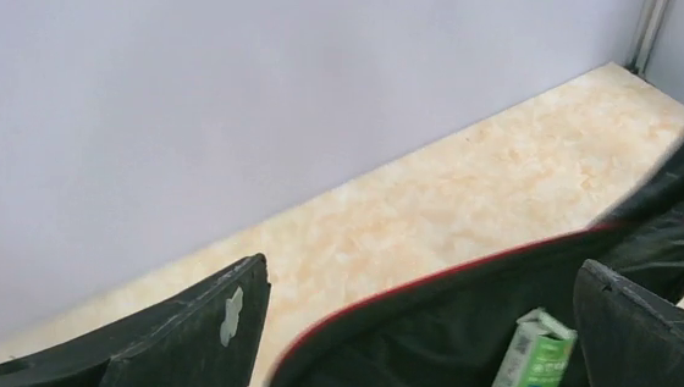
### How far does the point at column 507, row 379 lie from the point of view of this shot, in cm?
The camera is 24.7 cm from the point at column 507, row 379.

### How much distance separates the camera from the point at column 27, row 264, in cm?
About 55.7 cm from the camera.

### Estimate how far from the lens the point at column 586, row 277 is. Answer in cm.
I'd estimate 12.7 cm.

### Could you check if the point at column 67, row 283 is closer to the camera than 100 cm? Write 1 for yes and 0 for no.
1

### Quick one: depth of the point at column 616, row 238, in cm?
Close to 22.1 cm.

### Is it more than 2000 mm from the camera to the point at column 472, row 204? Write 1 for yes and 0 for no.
0

